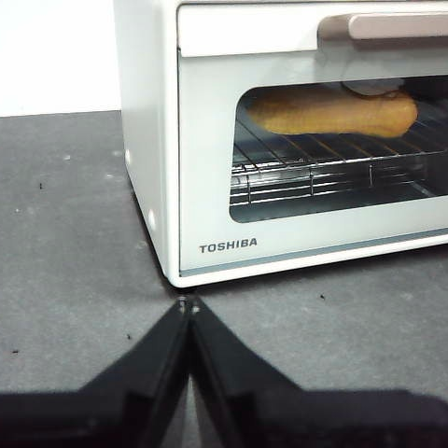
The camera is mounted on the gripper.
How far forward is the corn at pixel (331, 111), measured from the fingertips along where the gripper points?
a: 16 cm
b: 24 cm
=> b
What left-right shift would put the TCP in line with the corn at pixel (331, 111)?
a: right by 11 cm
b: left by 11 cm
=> a
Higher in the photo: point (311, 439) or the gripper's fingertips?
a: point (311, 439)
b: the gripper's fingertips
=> b
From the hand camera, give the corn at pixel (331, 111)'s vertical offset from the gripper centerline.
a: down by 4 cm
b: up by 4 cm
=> b
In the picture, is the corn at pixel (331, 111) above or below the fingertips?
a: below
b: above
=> b
